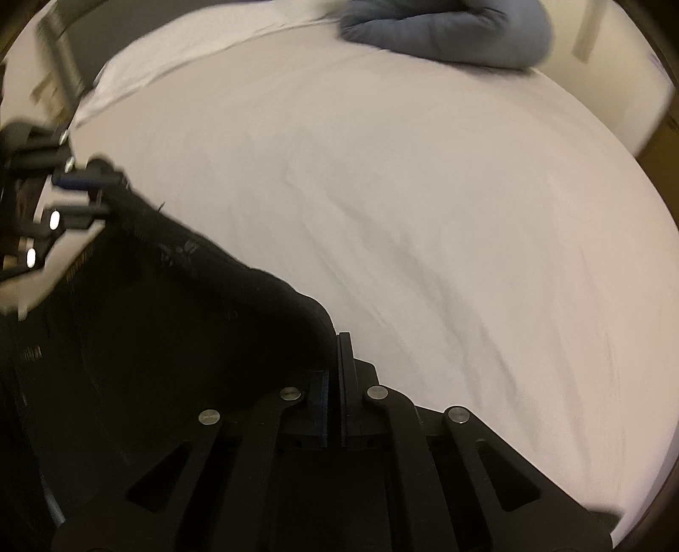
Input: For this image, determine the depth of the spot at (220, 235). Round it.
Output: I'd say 32 cm.
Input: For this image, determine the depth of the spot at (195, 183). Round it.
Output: I'd say 36 cm.
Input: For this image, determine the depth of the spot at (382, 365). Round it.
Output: I'd say 25 cm.
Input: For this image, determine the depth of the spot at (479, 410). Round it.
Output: I'd say 23 cm.
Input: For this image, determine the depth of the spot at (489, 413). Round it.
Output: I'd say 22 cm.
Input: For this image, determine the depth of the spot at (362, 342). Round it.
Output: I'd say 26 cm.
